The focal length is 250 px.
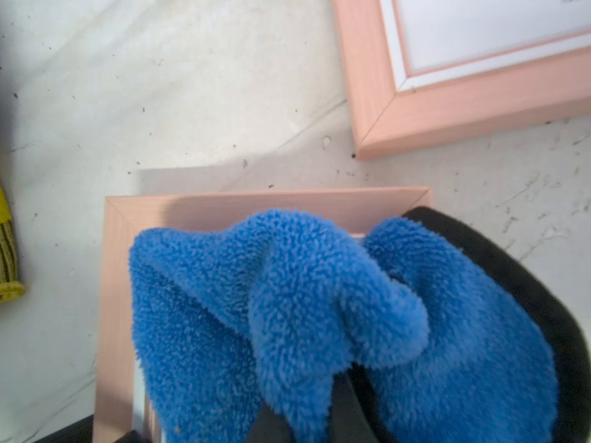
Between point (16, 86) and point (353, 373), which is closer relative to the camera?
point (353, 373)

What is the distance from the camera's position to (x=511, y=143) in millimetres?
99

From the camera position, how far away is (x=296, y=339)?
7.5 centimetres

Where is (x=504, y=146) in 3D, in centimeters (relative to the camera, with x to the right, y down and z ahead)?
(8.7, -2.9, 9.9)

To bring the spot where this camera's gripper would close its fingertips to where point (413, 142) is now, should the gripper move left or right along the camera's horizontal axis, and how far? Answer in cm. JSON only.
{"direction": "right", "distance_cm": 4.2}

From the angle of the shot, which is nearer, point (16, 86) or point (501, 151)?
point (501, 151)

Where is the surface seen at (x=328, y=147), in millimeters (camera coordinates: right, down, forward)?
(16, -33, 116)

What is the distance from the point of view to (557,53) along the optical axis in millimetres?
80

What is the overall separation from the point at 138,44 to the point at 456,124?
16.8 cm

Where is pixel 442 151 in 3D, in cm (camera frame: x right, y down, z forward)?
(6.4, -2.8, 10.4)

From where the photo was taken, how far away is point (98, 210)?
146mm

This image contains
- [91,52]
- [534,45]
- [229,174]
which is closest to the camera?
[534,45]

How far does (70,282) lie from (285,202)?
0.14m

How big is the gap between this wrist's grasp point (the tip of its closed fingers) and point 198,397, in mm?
48

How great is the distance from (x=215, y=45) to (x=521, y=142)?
0.15 metres

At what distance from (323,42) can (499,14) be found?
7.0 centimetres

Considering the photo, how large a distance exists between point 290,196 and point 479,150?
0.08m

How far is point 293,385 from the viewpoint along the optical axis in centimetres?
7.2

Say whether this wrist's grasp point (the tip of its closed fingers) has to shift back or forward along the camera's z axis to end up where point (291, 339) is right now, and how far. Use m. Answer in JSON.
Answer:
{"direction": "back", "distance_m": 0.021}

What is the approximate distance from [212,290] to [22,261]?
5.82 inches

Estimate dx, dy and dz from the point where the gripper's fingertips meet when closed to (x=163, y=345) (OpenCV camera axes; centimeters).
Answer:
(-6.0, -0.1, 1.2)

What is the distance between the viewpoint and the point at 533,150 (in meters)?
0.10

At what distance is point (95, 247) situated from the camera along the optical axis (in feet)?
0.48

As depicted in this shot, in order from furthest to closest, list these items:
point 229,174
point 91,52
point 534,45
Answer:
point 91,52, point 229,174, point 534,45

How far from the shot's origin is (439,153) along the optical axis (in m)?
0.10

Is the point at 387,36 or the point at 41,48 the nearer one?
the point at 387,36

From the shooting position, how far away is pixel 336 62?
11.6 centimetres
